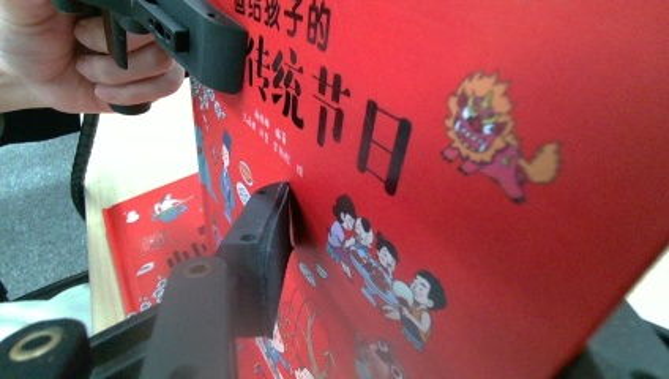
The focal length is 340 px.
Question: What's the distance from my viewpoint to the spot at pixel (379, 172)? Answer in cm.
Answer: 6.6 cm.

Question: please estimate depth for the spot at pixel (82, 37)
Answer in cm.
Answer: 16.5 cm.

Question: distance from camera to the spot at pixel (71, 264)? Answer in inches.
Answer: 41.4 in.

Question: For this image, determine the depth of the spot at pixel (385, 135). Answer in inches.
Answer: 2.5 in.

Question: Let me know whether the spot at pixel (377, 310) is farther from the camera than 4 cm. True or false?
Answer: True.

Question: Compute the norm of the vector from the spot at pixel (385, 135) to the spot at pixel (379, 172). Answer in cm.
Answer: 0.7 cm.

